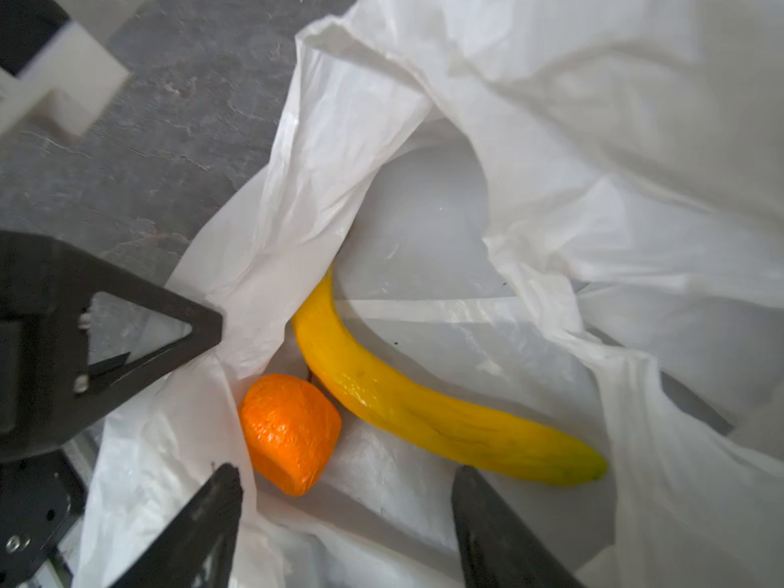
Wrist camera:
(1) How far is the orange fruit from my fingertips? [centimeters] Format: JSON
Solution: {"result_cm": 7.3}
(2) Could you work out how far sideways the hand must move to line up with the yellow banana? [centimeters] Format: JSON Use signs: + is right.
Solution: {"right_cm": 4.4}
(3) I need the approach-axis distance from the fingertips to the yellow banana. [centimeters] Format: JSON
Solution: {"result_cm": 6.0}
